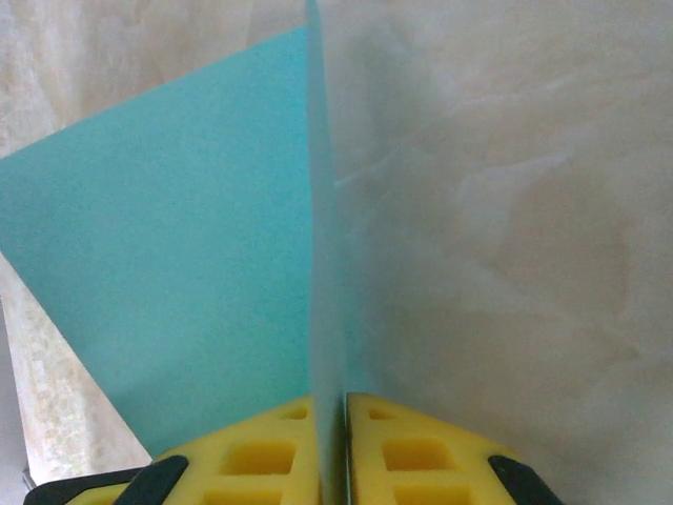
Viewed through the wrist-mounted camera, the paper @ [155, 220] is displaced vertically from the gripper's boresight by four centimetres up.
The left/right gap between the gripper fingers and the paper @ [155, 220] measures five centimetres to the left.
The paper @ [155, 220] lies ahead of the gripper tips, along the gripper axis, by three centimetres.
